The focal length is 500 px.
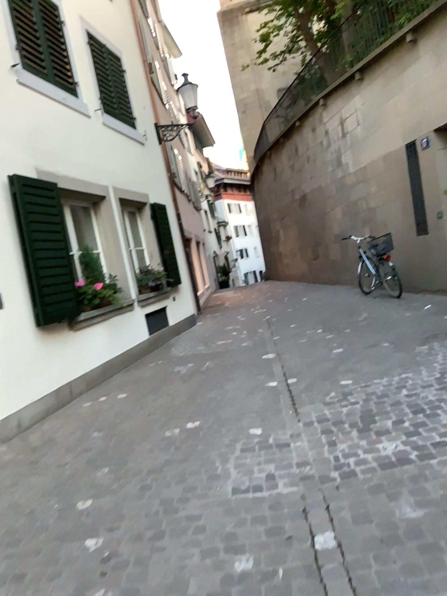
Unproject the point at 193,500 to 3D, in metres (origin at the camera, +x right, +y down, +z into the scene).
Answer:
(-0.16, 1.16, 2.75)

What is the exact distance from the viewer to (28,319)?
4.83m

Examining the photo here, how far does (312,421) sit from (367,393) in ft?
1.96

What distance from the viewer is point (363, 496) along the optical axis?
2.50 metres

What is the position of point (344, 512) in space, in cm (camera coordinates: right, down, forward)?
(59, 106, 239)

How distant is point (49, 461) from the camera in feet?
12.0

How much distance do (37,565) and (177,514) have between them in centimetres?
71

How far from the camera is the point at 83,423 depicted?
4375 mm

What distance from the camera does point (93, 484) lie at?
3148 millimetres

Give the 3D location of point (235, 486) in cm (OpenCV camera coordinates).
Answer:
(7, 112, 285)

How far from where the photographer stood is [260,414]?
400 centimetres

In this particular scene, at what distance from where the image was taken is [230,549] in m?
2.24

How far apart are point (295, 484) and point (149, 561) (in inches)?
36.1

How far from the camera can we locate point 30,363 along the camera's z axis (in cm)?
474

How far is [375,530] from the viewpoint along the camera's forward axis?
219cm
